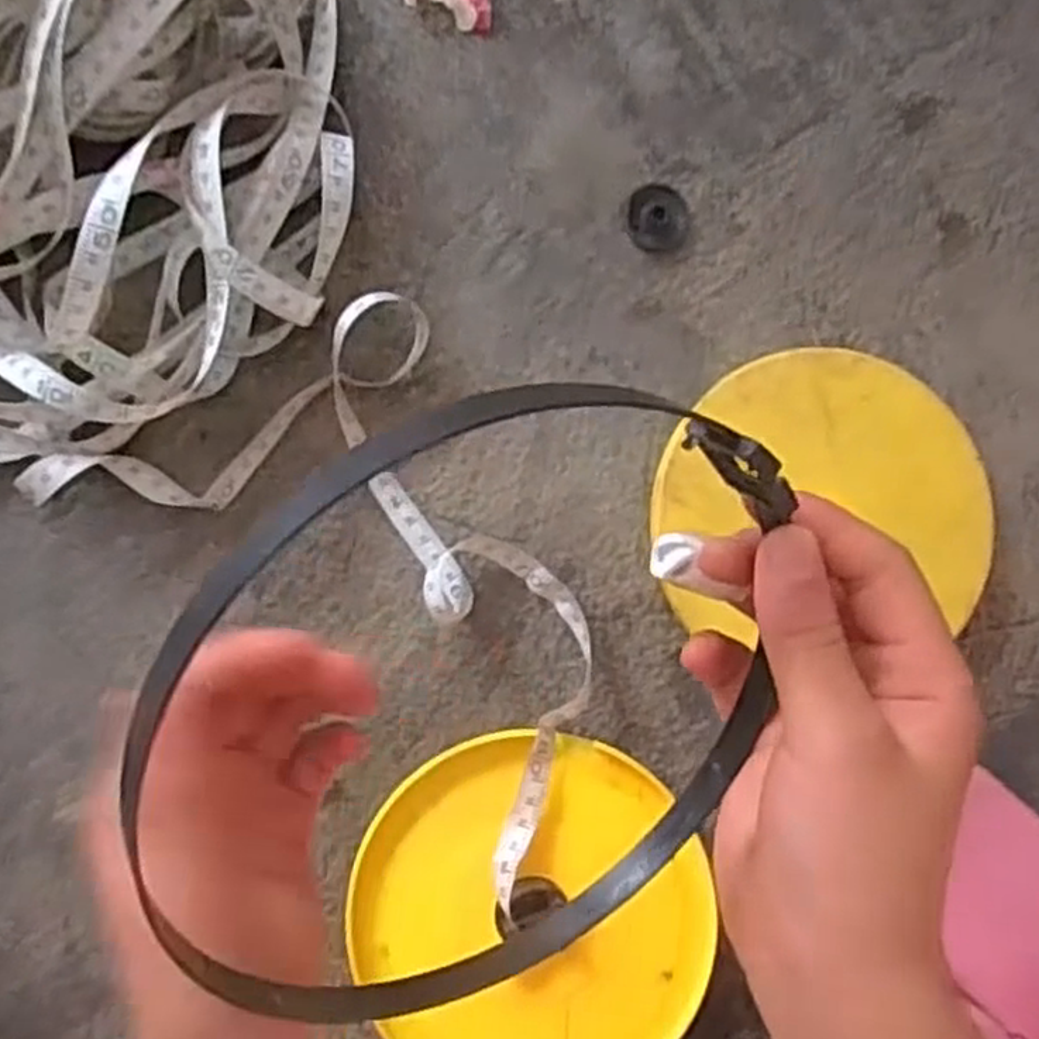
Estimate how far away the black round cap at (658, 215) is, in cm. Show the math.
Endpoints: (658, 183), (658, 256)
True span ≈ 3.2 cm
Span in pixels = 256 - 183 = 73 px
Focal length ≈ 970 px
Depth = focal length × true span / span in pixels = 970 × 3.2 / 73 = 42.5 cm
